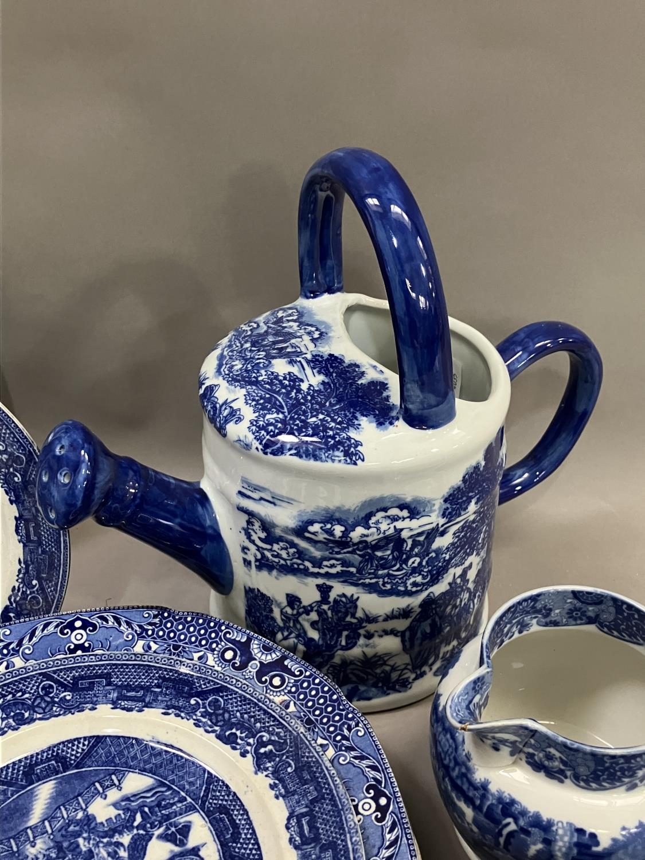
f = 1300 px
### Distance of the jug pouring spout @ x=131, y=501 from the lens in m?
About 0.683 m.

